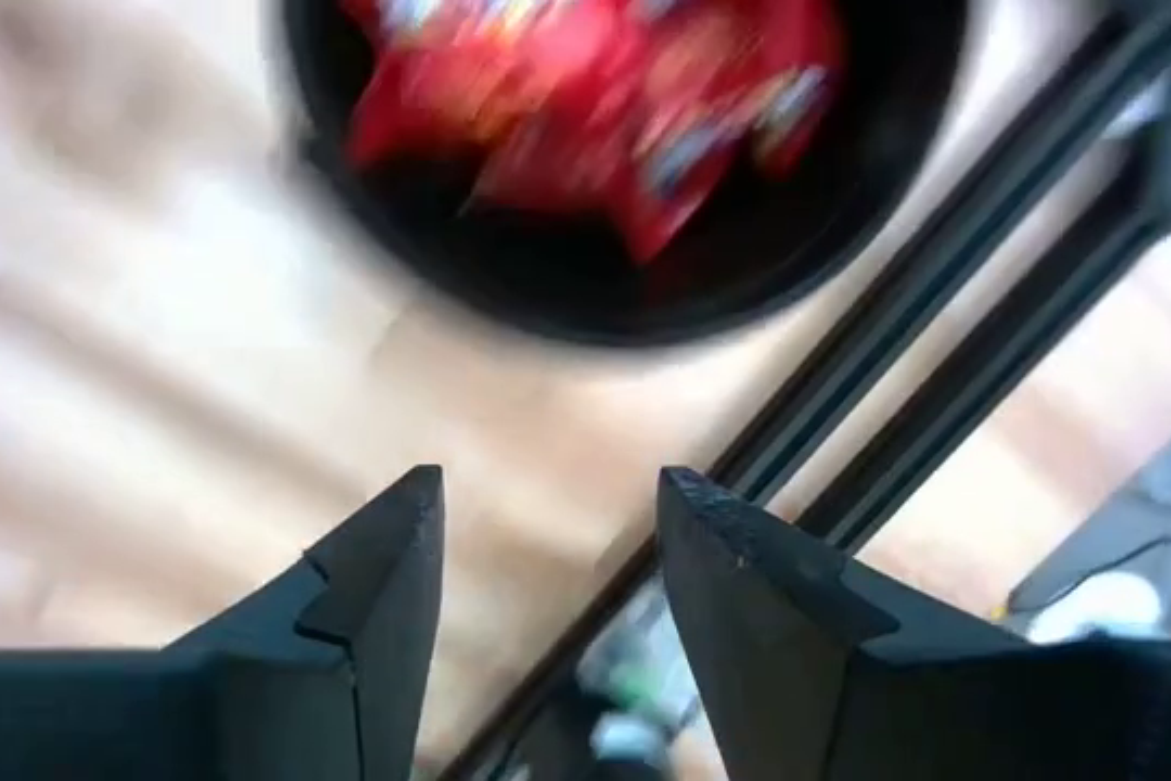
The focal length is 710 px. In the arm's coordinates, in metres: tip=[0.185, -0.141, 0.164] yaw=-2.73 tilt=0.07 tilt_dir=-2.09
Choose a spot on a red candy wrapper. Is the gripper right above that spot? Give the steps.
Red candy wrapper: pixel (608, 96)
Spot straight below the gripper: (506, 294)
Error right in the picture ≈ 0.023 m
Error up in the picture ≈ 0.067 m
Picture right, in the arm's axes = (cos(yaw), sin(yaw)) = (cos(-2.73), sin(-2.73)) = (-0.916, -0.400)
Picture up, in the arm's axes = (-sin(yaw), cos(yaw)) = (0.400, -0.916)
Move = error right × picture right + error up × picture up = 0.023 × (-0.916, -0.400) + 0.067 × (0.400, -0.916) = (0.006, -0.071) m
Target = tip + move = (0.185, -0.141) + (0.006, -0.071) = (0.191, -0.212) m
Distance to move = √(0.006² + (-0.071)²) = 0.071 m
Lined up (within 0.02 m)? 0.071 ≥ 0.02, so no
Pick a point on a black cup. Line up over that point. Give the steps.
Black cup: pixel (541, 272)
Spot straight below the gripper: (506, 294)
Error right in the picture ≈ 0.004 m
Error up in the picture ≈ 0.022 m
Picture right, in the arm's axes = (cos(yaw), sin(yaw)) = (cos(-2.73), sin(-2.73)) = (-0.916, -0.400)
Picture up, in the arm's axes = (-sin(yaw), cos(yaw)) = (0.400, -0.916)
Move = error right × picture right + error up × picture up = 0.004 × (-0.916, -0.400) + 0.022 × (0.400, -0.916) = (0.005, -0.022) m
Target = tip + move = (0.185, -0.141) + (0.005, -0.022) = (0.190, -0.163) m
Distance to move = √(0.005² + (-0.022)²) = 0.023 m
Lined up already (within 0.02 m)? 0.023 ≥ 0.02, so no
